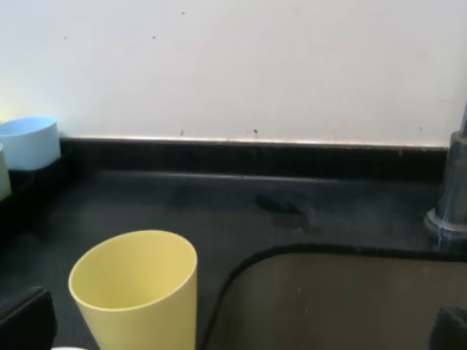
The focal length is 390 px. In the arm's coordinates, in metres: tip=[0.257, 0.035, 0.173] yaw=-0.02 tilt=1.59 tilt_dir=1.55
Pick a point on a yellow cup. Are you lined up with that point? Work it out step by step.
Yellow cup: at (134, 274)
Where the gripper would land if lowered straight down: below the picture
Gap right in the picture ≈ -0.087 m
Gap up in the picture ≈ 0.143 m
Picture right, in the arm's axes = (cos(yaw), sin(yaw)) = (cos(-0.02), sin(-0.02)) = (1.000, -0.020)
Picture up, in the arm's axes = (-sin(yaw), cos(yaw)) = (0.020, 1.000)
Move = gap right × picture right + gap up × picture up = -0.087 × (1.000, -0.020) + 0.143 × (0.020, 1.000) = (-0.084, 0.145) m
Goal = tip + move = (0.257, 0.035) + (-0.084, 0.145) = (0.173, 0.180) m
Length of the move = √((-0.084)² + 0.145²) = 0.168 m
Lined up (within 0.02 m)? 0.168 ≥ 0.02, so no
